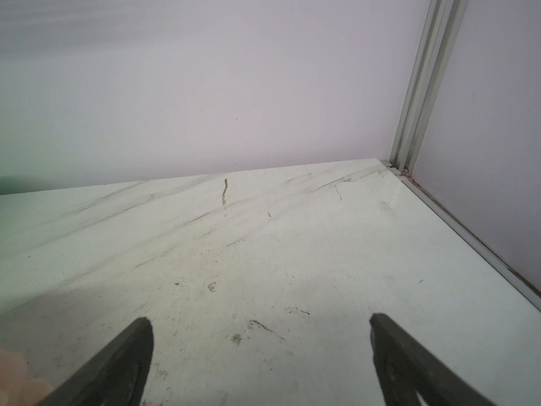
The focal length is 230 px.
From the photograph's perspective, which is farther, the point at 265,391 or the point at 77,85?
the point at 77,85

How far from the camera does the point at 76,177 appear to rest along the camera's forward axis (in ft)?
1.30

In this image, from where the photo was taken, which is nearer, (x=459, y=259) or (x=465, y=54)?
(x=459, y=259)

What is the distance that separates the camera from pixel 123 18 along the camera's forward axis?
28.9 cm

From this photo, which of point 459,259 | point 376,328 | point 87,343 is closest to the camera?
point 376,328

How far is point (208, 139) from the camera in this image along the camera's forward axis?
1.285 ft

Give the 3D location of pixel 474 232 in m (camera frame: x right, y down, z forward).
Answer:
(0.274, 0.037, 0.324)

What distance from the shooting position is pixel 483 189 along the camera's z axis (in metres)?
0.31

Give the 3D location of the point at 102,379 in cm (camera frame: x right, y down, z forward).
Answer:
(-4.7, 4.7, 6.3)

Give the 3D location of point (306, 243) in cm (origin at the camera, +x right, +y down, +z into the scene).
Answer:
(4.2, 4.4, 27.2)

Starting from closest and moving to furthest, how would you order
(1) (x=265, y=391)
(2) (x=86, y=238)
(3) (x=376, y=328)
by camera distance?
1. (3) (x=376, y=328)
2. (1) (x=265, y=391)
3. (2) (x=86, y=238)

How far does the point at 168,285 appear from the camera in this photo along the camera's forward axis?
23.2 centimetres

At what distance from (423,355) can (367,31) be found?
0.40 metres

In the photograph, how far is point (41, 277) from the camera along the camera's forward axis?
0.24m

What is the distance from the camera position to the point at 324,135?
41.3 cm

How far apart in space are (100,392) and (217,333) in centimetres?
14.4

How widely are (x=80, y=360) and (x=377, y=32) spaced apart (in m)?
0.50

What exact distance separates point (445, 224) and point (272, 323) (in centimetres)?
24.0

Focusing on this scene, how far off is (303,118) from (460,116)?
0.22m

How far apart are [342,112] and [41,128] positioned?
501 mm

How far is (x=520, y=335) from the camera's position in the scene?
19.4 cm

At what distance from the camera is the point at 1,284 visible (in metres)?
0.23

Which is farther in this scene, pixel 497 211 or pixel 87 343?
pixel 497 211
